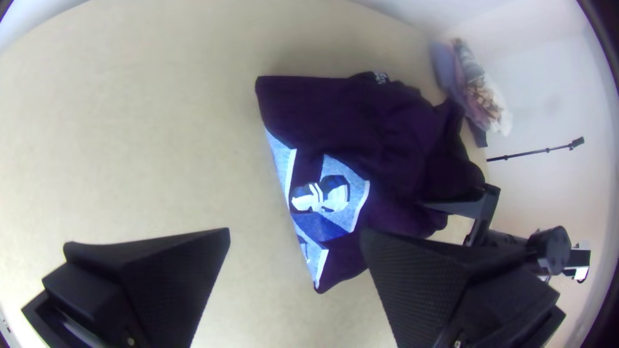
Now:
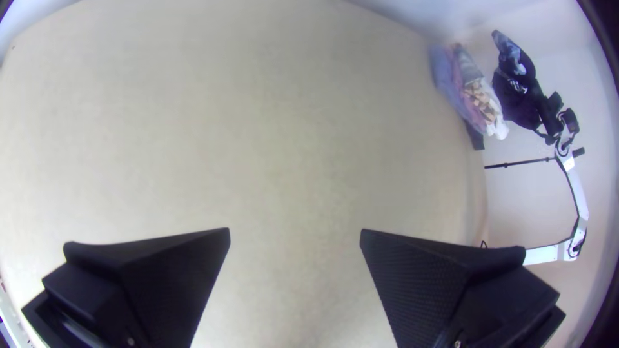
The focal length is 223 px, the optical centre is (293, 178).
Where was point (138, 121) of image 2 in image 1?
[118, 157]
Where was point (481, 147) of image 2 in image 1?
[484, 144]
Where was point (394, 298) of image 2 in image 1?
on the gripper
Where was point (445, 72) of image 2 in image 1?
[447, 69]
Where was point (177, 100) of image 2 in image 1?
[161, 127]
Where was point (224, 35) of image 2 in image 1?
[211, 43]
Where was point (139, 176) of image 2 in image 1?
[127, 221]
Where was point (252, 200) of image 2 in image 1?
[257, 238]
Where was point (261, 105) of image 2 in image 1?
[259, 126]
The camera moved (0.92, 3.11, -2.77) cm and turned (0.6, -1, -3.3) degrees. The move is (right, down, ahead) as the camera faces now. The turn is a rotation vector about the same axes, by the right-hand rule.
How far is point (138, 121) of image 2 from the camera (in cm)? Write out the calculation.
In image 1: (118, 157)
Lens distortion: too large to triangulate
Depth ≈ 17.4 cm
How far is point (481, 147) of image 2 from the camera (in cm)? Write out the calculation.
In image 1: (484, 144)
Lens distortion: too large to triangulate
Depth ≈ 51.3 cm
